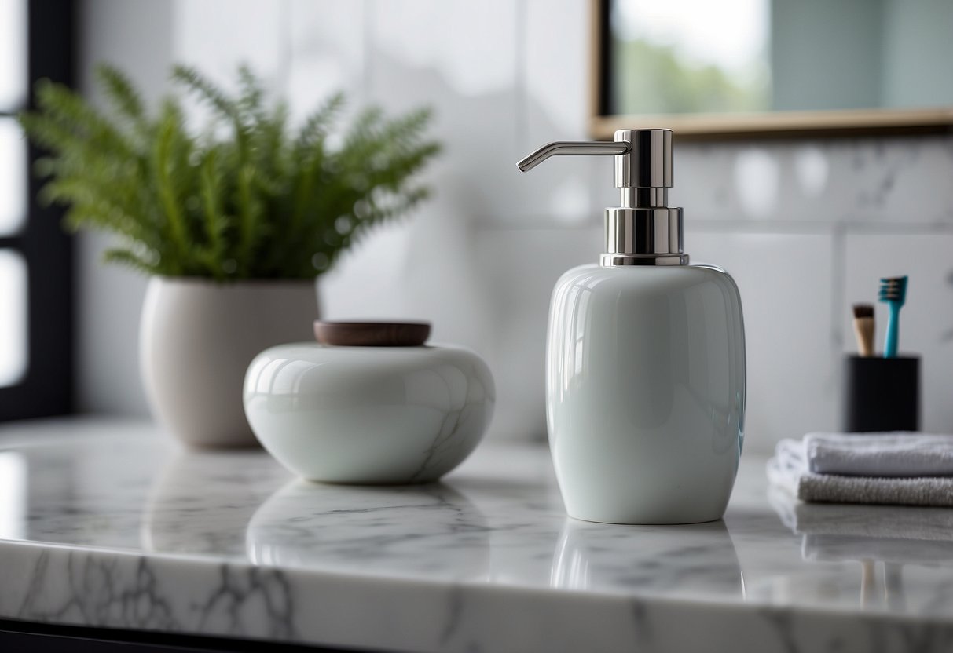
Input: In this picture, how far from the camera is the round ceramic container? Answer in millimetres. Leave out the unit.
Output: 909
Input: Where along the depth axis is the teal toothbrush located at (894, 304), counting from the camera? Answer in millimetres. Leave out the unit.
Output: 983
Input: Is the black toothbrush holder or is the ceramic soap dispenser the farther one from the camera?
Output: black toothbrush holder
